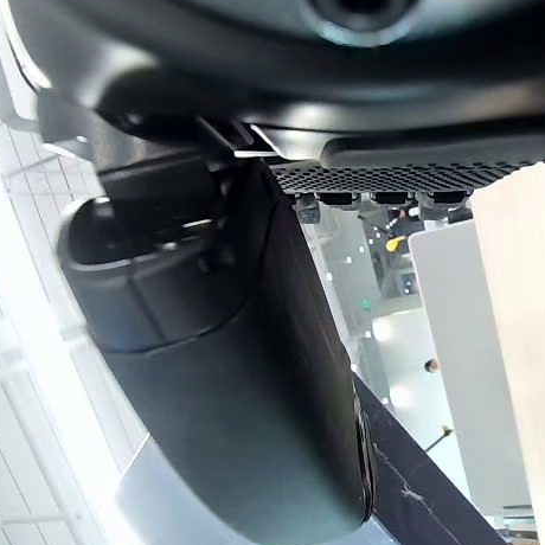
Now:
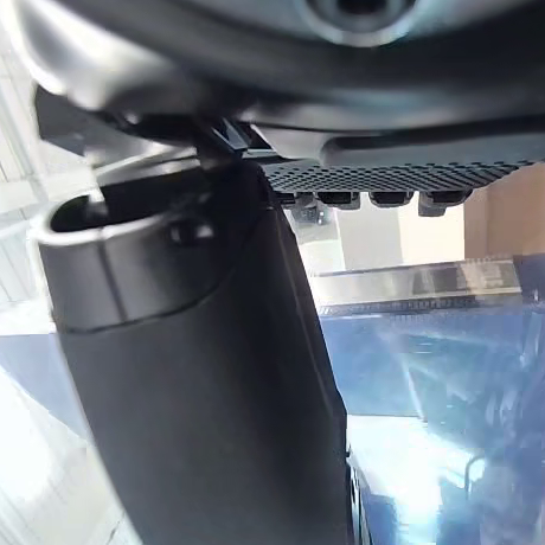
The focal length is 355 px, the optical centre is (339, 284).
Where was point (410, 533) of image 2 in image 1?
out of view
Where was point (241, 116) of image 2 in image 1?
on the gripper
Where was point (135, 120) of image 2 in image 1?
on the gripper
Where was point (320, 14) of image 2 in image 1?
on the gripper
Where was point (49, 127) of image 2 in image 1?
on the gripper
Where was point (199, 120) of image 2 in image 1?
on the gripper
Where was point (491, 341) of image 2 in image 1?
out of view
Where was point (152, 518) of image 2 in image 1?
on the gripper
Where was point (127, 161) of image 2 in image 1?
moved
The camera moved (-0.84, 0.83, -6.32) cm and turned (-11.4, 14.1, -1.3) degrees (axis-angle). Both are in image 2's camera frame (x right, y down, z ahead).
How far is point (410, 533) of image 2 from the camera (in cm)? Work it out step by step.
Match in image 1: out of view, so can't triangulate
Depth by eye: about 17.4 cm
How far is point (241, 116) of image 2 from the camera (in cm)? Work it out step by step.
Match in image 1: it moves with the camera, so can't triangulate
Depth by eye: about 4.8 cm
